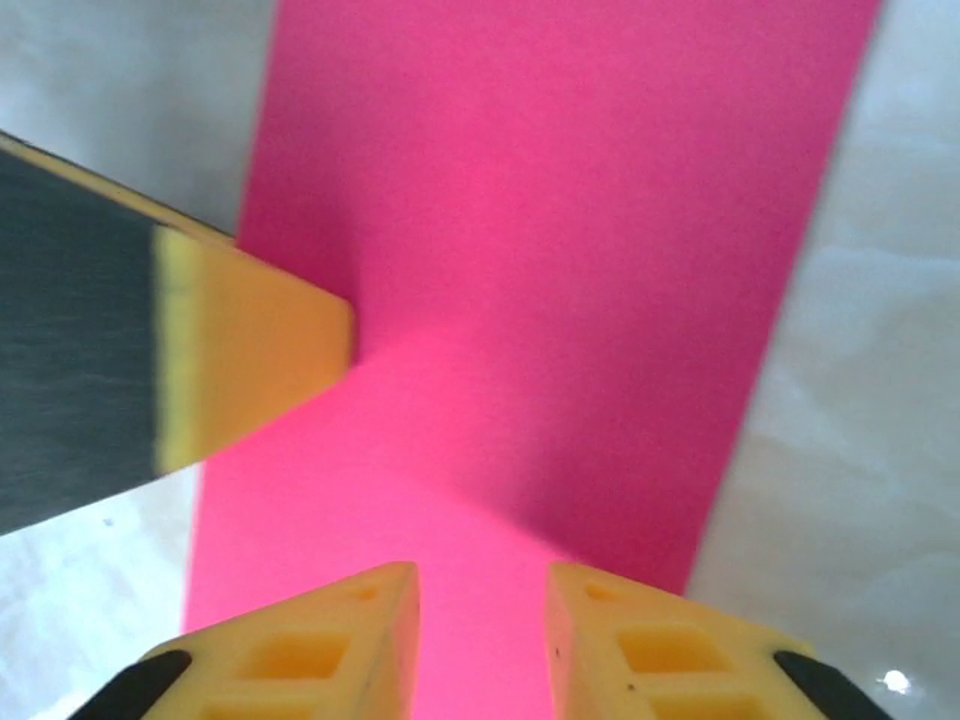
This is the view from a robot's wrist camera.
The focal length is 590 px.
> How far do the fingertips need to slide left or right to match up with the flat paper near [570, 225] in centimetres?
Right 1.4 centimetres
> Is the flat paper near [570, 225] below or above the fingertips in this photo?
Above
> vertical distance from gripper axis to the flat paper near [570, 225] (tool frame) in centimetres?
Up 5.2 centimetres
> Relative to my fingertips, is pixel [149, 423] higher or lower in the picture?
Higher
